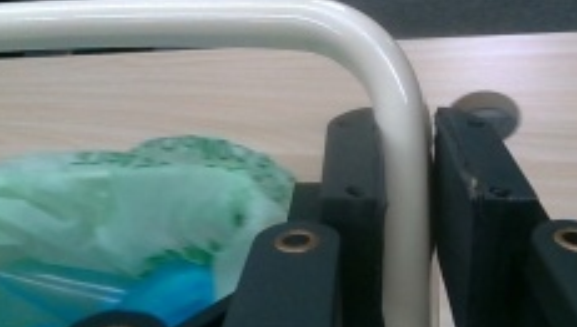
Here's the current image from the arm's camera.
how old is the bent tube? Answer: Can't tell from the photo.
Is point (x=128, y=218) less than 100 mm away from where the picture was taken? Format: JSON Answer: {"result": false}
Is it more than 200 mm from the camera to point (x=510, y=188)? Format: JSON Answer: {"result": false}
What's the camera's distance to the white tube at (x=400, y=156) (mm)? Format: JSON Answer: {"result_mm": 93}
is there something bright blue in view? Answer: Yes, there's something bright blue at the lower left.
What's the camera depth reading for point (x=3, y=128) (mm)? Format: JSON Answer: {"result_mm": 528}
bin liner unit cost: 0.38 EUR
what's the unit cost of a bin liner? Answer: 0.38 EUR
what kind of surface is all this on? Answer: It's a pale surface with a light wood-grain look.
